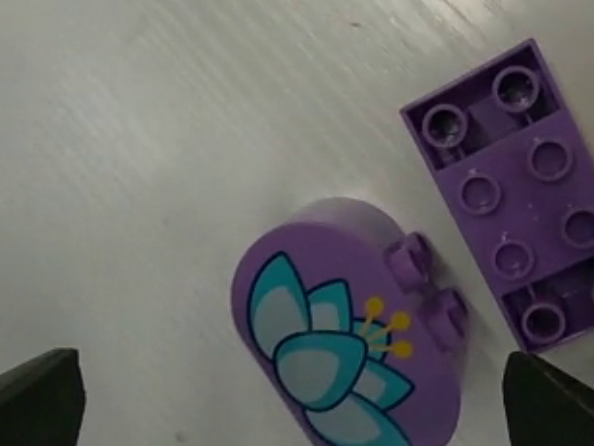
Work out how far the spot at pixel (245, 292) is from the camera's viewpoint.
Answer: 0.170 m
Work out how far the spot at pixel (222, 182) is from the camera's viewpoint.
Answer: 0.198 m
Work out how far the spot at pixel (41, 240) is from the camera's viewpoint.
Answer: 0.216 m
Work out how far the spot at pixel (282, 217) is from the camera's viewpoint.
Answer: 0.196 m
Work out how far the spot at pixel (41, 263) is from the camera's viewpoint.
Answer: 0.218 m
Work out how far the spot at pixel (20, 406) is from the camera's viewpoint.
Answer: 0.119 m
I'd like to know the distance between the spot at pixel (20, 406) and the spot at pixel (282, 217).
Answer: 0.092 m
